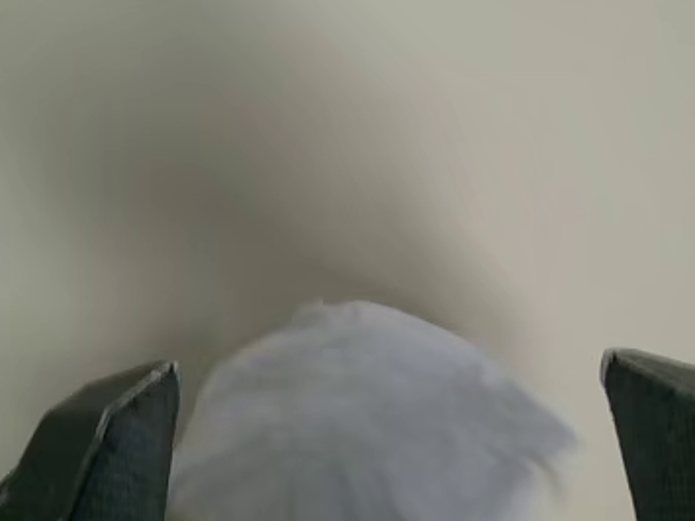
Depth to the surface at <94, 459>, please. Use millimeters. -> ~67mm
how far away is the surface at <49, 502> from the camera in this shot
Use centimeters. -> ~6.3cm
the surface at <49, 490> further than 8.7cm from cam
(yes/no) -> no
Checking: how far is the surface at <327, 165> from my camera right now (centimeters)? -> ~14.0cm
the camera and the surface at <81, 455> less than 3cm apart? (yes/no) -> no
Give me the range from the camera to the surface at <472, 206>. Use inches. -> ~5.9in
